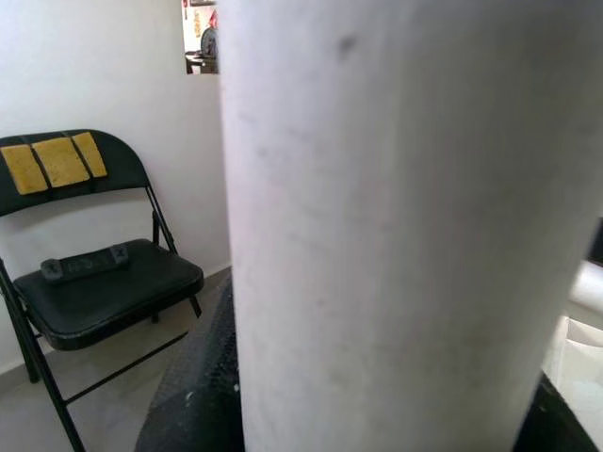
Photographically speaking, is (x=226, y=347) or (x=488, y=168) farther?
(x=226, y=347)

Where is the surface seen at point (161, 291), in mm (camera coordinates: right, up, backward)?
(-339, -163, -908)

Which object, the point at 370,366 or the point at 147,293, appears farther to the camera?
the point at 147,293

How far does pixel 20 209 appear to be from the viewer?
34.45 inches

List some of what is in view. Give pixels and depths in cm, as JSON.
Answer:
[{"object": "leg", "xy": [397, 226], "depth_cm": 5.2}]

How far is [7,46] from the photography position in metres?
0.83

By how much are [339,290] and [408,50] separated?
35 mm

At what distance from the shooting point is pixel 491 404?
0.204ft

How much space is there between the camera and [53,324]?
802 millimetres

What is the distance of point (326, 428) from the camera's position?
2.63 inches

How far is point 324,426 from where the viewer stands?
0.07 meters

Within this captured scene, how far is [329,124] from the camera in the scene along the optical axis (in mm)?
51

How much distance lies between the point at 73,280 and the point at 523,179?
1045 mm

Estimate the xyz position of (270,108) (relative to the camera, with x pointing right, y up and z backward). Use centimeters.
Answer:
(-0.4, 1.6, -5.3)

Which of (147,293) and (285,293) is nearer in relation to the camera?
(285,293)

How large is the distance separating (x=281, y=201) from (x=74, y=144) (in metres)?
1.08

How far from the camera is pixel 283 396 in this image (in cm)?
6.7

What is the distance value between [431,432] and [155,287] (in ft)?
3.08
